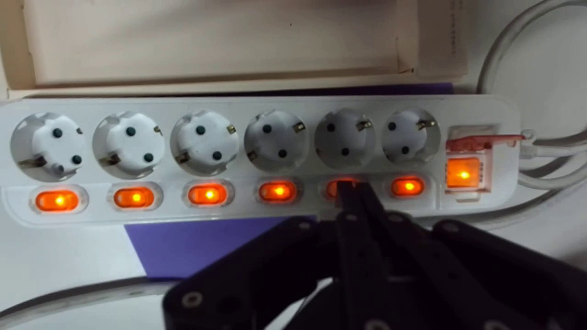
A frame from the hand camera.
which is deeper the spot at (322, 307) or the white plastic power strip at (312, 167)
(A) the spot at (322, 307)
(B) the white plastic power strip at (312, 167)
B
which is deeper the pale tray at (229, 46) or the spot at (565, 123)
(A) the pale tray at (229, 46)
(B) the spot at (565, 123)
B
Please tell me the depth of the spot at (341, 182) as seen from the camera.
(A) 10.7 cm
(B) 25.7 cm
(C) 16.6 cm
C
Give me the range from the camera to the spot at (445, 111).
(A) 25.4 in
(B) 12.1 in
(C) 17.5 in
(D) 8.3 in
D
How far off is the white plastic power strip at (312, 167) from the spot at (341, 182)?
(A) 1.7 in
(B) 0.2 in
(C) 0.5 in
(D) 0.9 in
A
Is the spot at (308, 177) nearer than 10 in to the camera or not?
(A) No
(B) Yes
B
